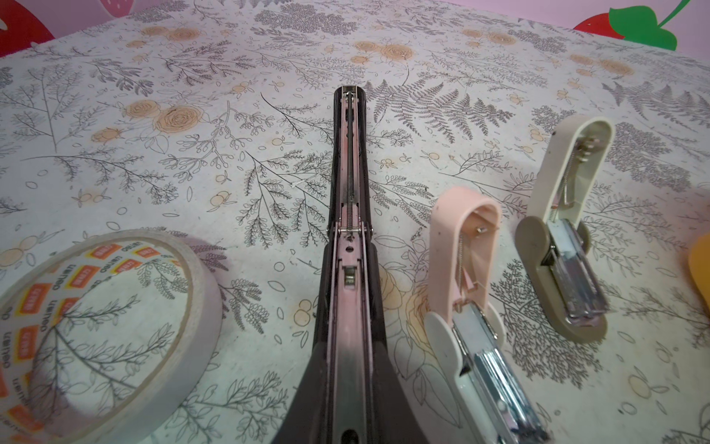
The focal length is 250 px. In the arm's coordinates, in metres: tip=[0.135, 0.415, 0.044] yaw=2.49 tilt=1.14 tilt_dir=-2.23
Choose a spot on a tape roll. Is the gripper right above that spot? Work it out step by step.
Tape roll: at (112, 316)
Spot straight below the gripper: (348, 357)
Gap right in the image ≈ -0.124 m
Gap up in the image ≈ 0.024 m
Image right, in the arm's axes = (cos(yaw), sin(yaw)) = (cos(2.49), sin(2.49)) = (-0.795, 0.606)
Image up, in the arm's axes = (-sin(yaw), cos(yaw)) = (-0.606, -0.795)
Move = gap right * image right + gap up * image up = -0.124 * (-0.795, 0.606) + 0.024 * (-0.606, -0.795) = (0.084, -0.094) m
Goal = tip + move = (0.135, 0.415) + (0.084, -0.094) = (0.219, 0.321) m
Length of the move = sqrt(0.084^2 + (-0.094)^2) = 0.126 m
Lined up (within 0.02 m)? 0.126 >= 0.02, so no
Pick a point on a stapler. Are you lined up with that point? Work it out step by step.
Stapler: at (553, 239)
Spot straight below the gripper: (348, 357)
Gap right in the image ≈ 0.119 m
Gap up in the image ≈ 0.060 m
Image right, in the arm's axes = (cos(yaw), sin(yaw)) = (cos(2.49), sin(2.49)) = (-0.795, 0.606)
Image up, in the arm's axes = (-sin(yaw), cos(yaw)) = (-0.606, -0.795)
Move = gap right * image right + gap up * image up = 0.119 * (-0.795, 0.606) + 0.060 * (-0.606, -0.795) = (-0.131, 0.024) m
Goal = tip + move = (0.135, 0.415) + (-0.131, 0.024) = (0.004, 0.439) m
Length of the move = sqrt((-0.131)^2 + 0.024^2) = 0.133 m
Lined up (within 0.02 m)? 0.133 >= 0.02, so no
